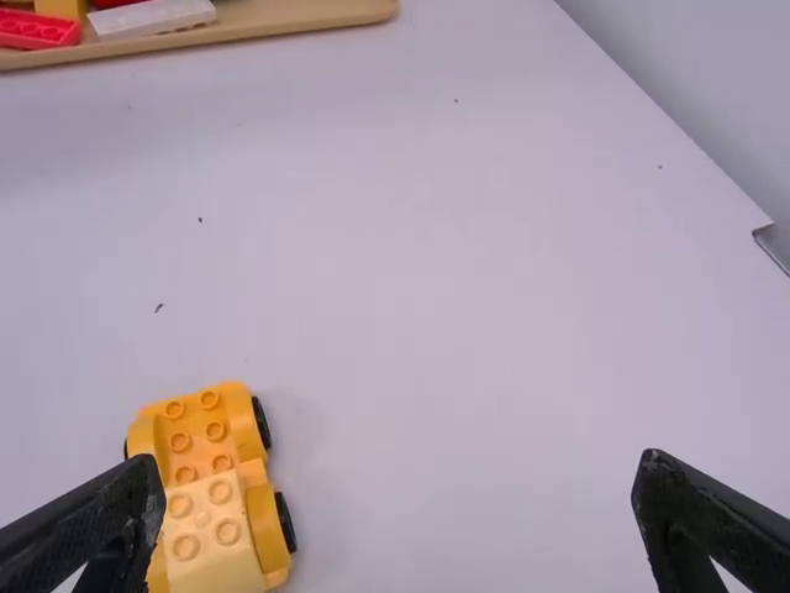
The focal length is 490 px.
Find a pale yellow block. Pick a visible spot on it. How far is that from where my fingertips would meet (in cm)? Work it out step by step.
Where the fingertips would meet: at (400, 479), depth ≈ 9.5 cm
Pale yellow block: at (206, 538), depth ≈ 18.7 cm
Ahead = object depth - fingertip depth = 18.7 - 9.5 = 9.2 cm
Right of the fingertips ≈ -7.5 cm
Down from the fingertips ≈ 5.7 cm
Total distance = √(ahead² + right² + down²) = √(9.2² + (-7.5)² + 5.7²) = 13.2 cm
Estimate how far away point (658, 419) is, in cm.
27.3
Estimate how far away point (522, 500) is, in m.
0.243
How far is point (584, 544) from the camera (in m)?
0.235
